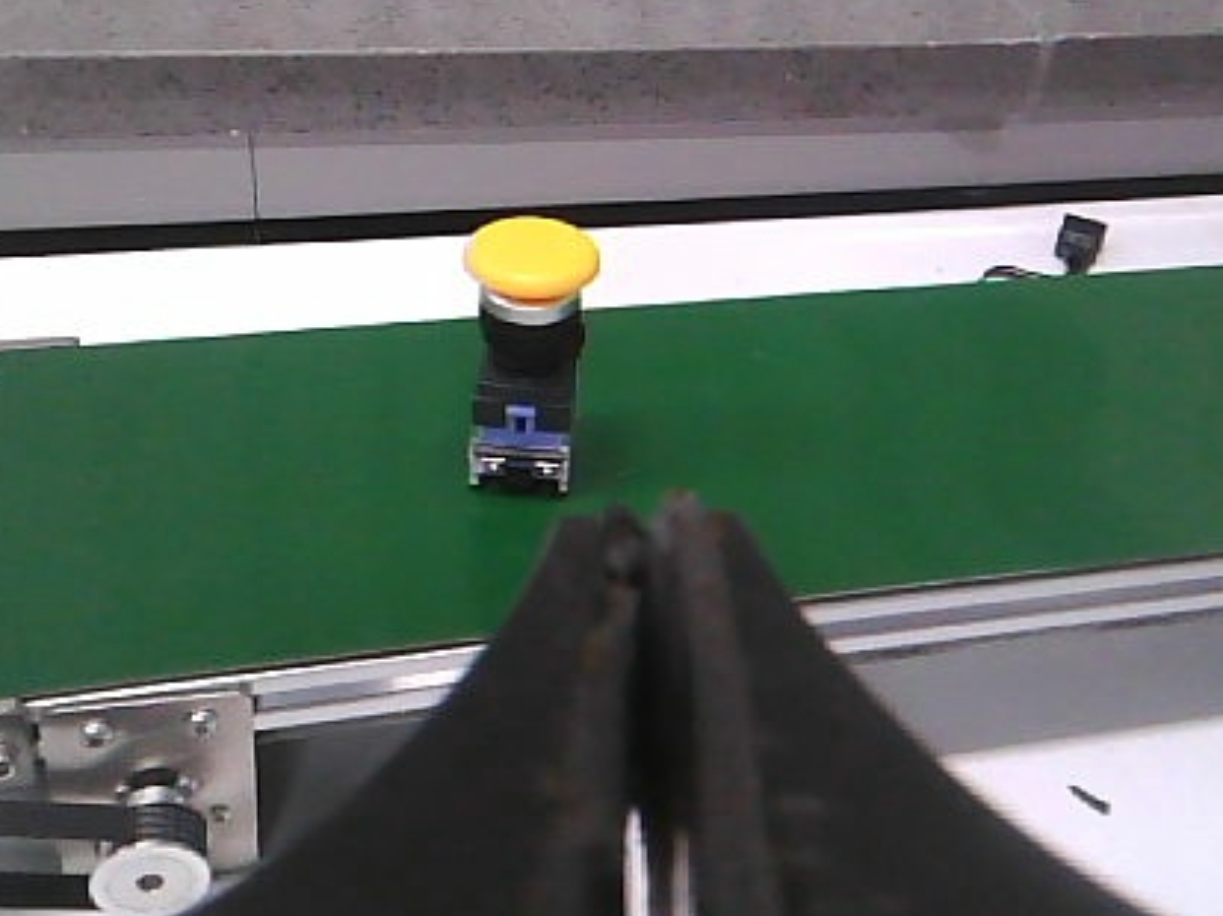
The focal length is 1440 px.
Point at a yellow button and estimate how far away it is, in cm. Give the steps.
Position in the image: (527, 255)
Opposite edges: (465, 260), (598, 260)
Span in the image = 598 - 465 = 133 px
Physical span ~ 3.7 cm
Depth = focal length * physical span / span in the image = 1440 * 3.7 / 133 = 40.1 cm
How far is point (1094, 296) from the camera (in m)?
0.539
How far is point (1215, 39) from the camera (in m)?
0.712
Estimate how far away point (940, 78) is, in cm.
68.9
